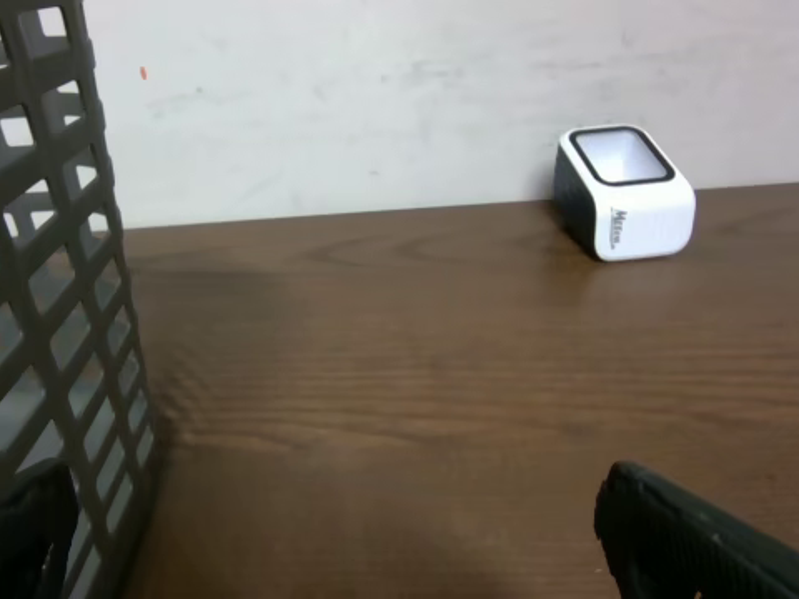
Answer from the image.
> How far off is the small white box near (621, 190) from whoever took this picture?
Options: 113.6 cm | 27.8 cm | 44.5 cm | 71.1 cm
44.5 cm
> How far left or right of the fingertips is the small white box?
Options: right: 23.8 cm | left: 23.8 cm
right: 23.8 cm
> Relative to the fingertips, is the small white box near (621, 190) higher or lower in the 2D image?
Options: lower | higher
higher
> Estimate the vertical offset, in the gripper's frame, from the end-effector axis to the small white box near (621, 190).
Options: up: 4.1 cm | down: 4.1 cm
down: 4.1 cm
